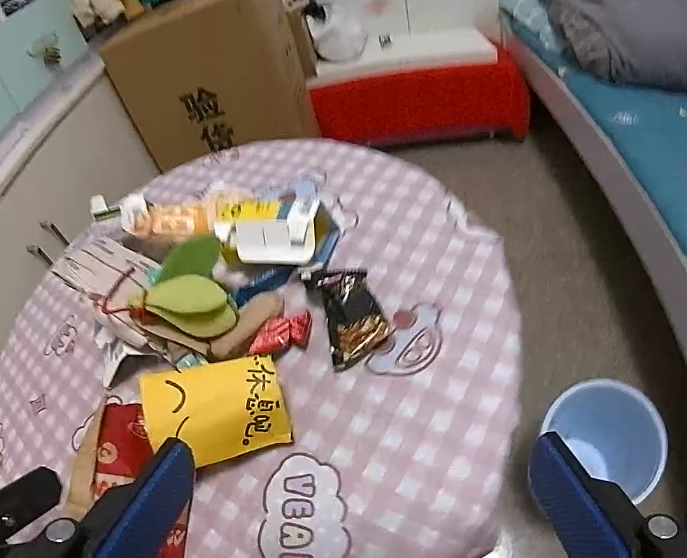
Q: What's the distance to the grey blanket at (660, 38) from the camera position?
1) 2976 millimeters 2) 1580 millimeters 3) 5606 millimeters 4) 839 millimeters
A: 4)
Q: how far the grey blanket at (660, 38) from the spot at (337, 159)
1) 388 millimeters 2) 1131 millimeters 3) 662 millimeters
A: 2)
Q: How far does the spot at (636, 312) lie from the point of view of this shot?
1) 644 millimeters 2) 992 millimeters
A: 2)
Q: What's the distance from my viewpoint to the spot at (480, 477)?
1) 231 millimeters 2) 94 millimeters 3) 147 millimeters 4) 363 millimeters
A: 1)
